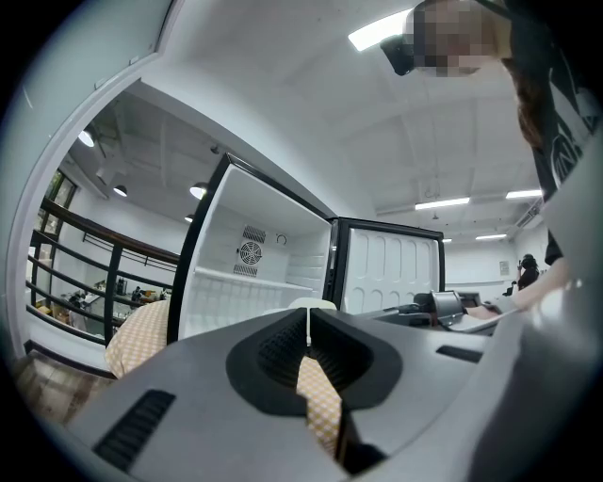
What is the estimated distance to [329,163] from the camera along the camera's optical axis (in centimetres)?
235.2

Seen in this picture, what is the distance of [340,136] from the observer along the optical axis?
7.492 ft

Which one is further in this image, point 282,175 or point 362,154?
point 362,154

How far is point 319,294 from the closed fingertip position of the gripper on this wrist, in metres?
0.355

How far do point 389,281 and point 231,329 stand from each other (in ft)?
1.541

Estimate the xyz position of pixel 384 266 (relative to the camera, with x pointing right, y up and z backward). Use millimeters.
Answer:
(264, -85, -423)

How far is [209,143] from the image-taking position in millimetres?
2029

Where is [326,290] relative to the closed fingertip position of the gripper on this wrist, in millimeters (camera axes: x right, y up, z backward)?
(65, -106, -329)

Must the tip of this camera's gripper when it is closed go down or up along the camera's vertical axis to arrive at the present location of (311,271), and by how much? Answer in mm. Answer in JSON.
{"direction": "down", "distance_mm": 56}

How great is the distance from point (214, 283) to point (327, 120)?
9.425ft

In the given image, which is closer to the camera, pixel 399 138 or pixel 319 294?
pixel 319 294

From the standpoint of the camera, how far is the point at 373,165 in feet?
8.997

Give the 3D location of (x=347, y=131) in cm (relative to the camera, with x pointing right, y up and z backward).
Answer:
(79.7, 201.0, -217.3)

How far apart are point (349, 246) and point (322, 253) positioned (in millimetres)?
94

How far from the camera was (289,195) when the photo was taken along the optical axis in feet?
1.266

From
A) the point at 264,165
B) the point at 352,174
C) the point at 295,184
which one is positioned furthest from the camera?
the point at 352,174

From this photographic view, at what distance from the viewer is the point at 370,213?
376.2 cm

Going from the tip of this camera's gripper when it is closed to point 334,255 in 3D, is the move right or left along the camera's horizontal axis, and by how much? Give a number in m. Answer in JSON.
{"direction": "right", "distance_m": 0.094}

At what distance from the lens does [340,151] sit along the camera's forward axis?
8.338 feet

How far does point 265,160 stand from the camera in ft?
4.580

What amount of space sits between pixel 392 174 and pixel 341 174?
1.357m

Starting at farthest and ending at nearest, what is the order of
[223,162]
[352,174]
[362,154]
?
1. [352,174]
2. [362,154]
3. [223,162]

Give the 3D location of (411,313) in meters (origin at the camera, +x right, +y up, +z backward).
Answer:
(0.123, -0.084, -0.129)

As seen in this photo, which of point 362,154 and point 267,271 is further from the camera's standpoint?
point 362,154

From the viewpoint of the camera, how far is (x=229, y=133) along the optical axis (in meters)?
1.064

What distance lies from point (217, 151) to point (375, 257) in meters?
3.128

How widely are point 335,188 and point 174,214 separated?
10.384 feet
